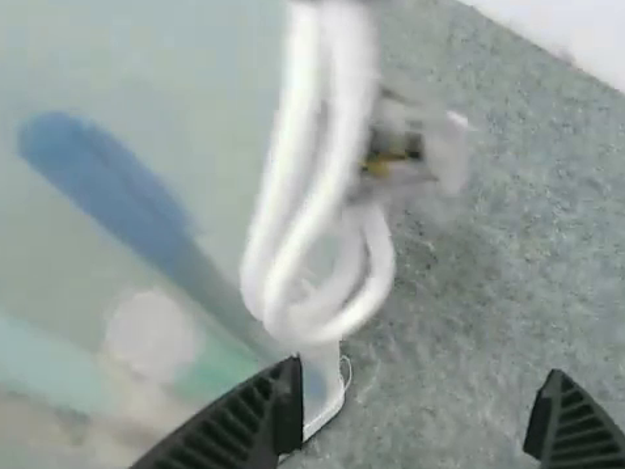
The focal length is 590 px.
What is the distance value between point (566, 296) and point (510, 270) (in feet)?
0.095

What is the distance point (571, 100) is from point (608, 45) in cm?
3.9

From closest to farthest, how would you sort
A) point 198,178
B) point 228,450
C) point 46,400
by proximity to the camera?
1. point 228,450
2. point 46,400
3. point 198,178

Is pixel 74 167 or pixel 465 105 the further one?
pixel 465 105

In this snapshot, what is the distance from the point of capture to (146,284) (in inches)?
9.12

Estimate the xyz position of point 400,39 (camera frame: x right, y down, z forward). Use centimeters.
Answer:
(5.2, -11.5, 35.2)

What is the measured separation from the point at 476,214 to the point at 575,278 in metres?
0.057

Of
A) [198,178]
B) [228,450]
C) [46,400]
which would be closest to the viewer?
[228,450]

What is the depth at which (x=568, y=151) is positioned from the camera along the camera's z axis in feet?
1.068

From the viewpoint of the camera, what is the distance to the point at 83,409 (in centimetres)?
20.5

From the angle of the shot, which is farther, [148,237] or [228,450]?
[148,237]

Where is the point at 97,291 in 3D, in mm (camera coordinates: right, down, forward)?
(-80, 21, 227)

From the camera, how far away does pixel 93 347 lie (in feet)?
0.709

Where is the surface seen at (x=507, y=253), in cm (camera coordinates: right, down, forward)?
(9.4, 0.9, 27.9)

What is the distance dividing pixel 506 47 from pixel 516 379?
22.0 centimetres

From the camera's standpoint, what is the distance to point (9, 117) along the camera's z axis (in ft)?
0.872

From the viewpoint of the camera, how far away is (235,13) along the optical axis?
33.5 cm

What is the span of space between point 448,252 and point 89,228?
155mm

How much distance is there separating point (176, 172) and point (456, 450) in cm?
16.5

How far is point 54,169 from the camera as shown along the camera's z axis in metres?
0.253

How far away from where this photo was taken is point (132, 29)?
0.312 meters

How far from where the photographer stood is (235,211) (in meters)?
0.259

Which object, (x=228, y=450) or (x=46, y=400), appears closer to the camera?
(x=228, y=450)
